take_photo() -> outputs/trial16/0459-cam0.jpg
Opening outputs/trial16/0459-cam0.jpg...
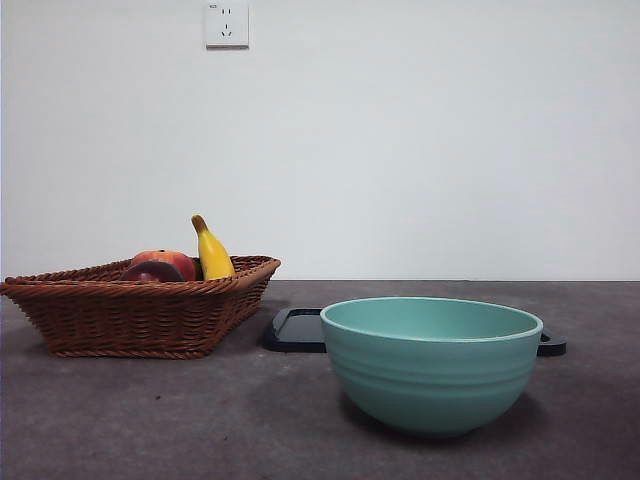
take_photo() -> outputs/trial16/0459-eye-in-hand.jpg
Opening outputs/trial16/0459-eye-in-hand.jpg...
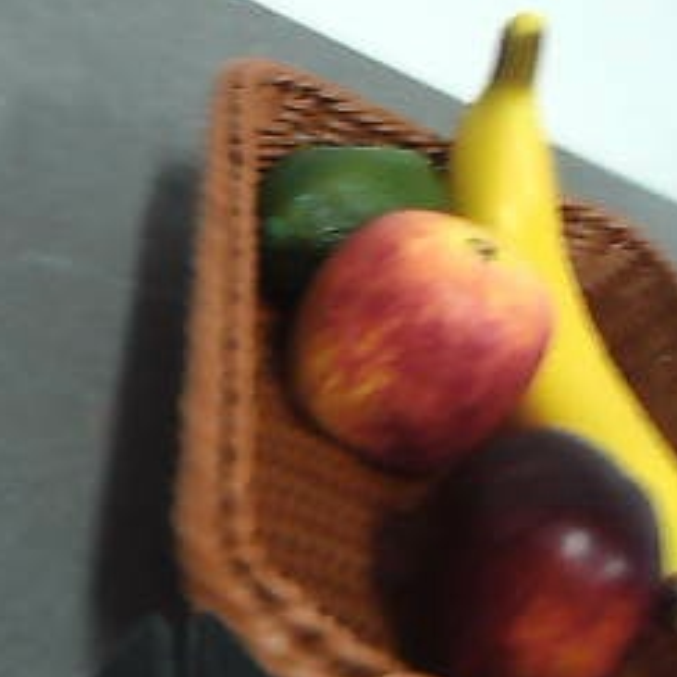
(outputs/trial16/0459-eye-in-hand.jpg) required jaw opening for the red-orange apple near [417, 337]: 2.6in.
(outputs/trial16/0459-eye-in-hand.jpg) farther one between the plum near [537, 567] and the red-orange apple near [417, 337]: The red-orange apple.
